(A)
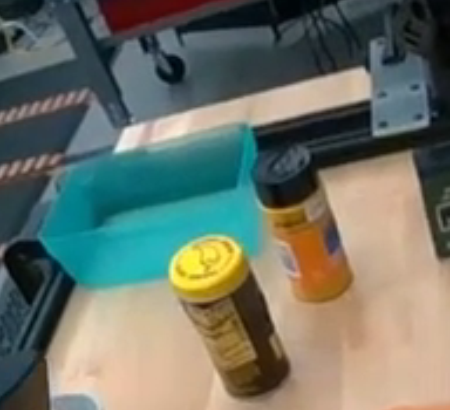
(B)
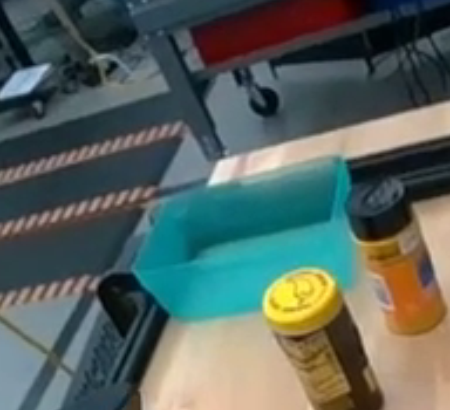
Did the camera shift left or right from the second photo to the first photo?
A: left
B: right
B
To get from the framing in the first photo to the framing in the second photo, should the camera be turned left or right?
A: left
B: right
A
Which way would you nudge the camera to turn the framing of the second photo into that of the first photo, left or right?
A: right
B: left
A
